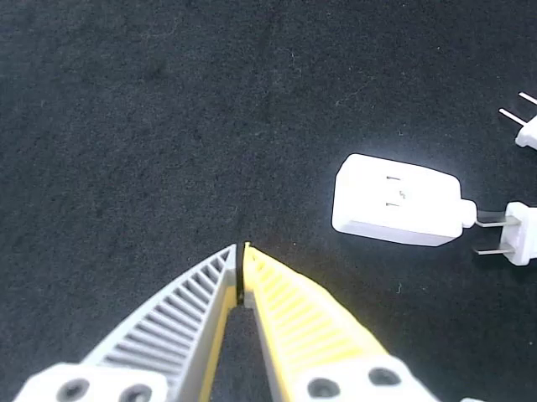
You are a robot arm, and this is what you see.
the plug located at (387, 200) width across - 3.2cm
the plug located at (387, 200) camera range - 15.0cm
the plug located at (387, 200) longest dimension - 5.8cm
